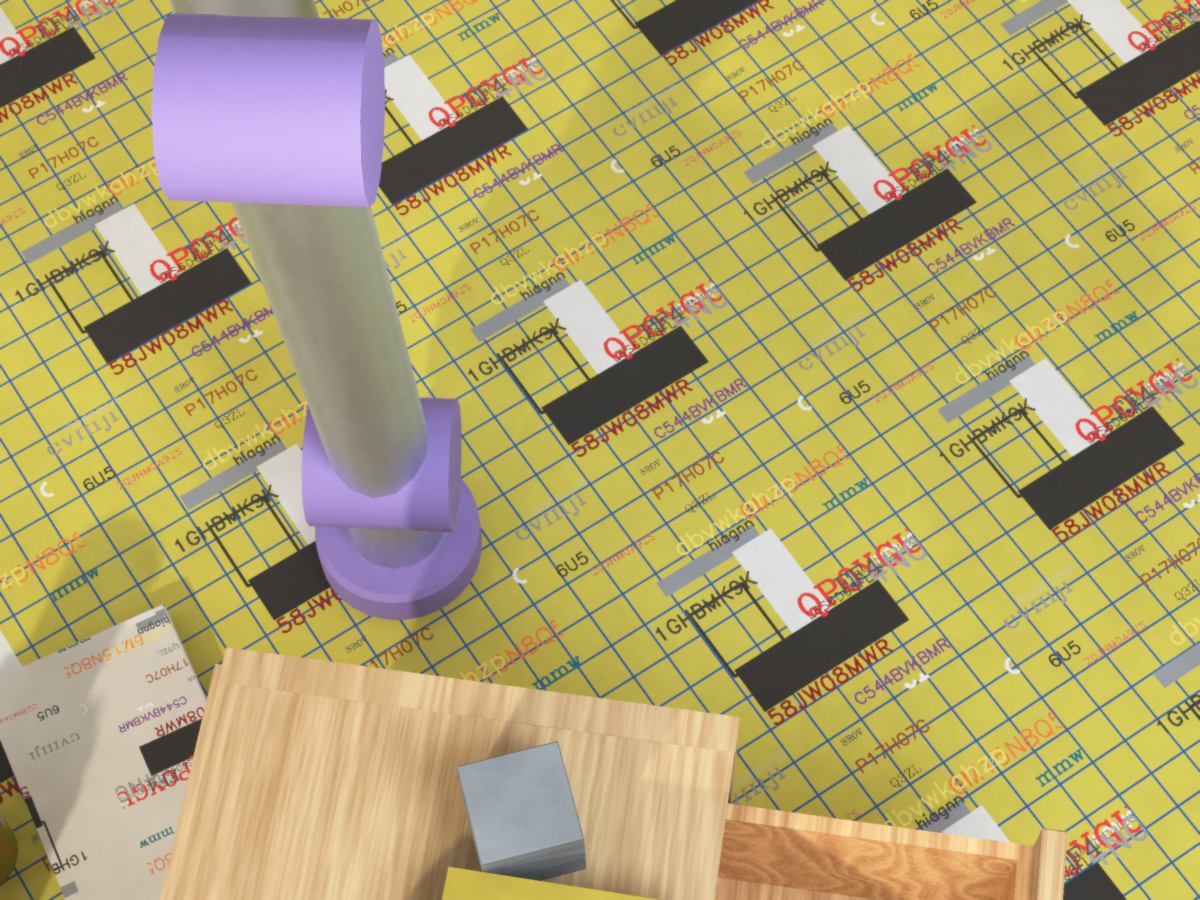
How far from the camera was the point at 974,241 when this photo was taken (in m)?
1.653

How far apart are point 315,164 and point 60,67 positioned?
2.575 ft

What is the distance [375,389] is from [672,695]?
0.342 metres

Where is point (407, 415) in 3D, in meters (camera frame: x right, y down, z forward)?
(-0.104, -0.019, 1.336)

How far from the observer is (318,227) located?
1078 millimetres

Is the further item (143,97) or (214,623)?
(143,97)

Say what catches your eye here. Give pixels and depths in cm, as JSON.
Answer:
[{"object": "cube", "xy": [523, 814], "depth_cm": 111.3}]

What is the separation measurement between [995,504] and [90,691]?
0.572 meters

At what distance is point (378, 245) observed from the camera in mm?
1163

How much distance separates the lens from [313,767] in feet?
3.853

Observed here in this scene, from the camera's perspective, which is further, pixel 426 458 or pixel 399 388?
pixel 426 458

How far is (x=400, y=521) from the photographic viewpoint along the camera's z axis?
143.2 centimetres

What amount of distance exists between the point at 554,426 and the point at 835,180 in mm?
264

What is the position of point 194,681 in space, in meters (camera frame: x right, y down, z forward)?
(-0.245, 0.140, 1.503)

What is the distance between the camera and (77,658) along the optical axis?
1510 millimetres

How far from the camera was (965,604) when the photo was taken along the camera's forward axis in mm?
1537

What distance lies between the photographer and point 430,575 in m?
1.513

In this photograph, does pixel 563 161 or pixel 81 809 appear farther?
pixel 563 161
